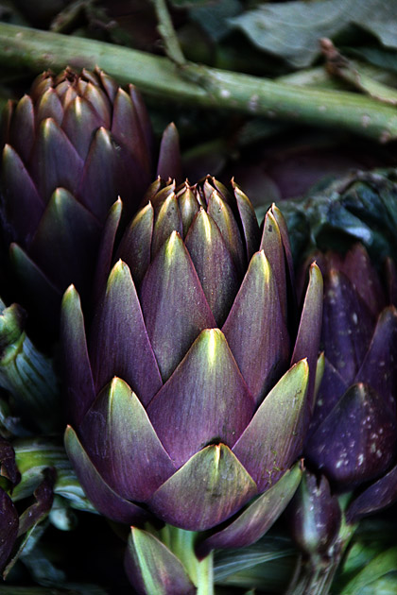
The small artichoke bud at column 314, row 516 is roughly 16mm across.
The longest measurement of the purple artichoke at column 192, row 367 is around 116mm.
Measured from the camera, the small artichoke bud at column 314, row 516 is 342mm away.
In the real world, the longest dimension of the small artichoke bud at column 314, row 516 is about 25mm.
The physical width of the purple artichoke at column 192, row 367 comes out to 70mm.
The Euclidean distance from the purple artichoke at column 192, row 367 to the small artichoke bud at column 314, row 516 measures 76mm.
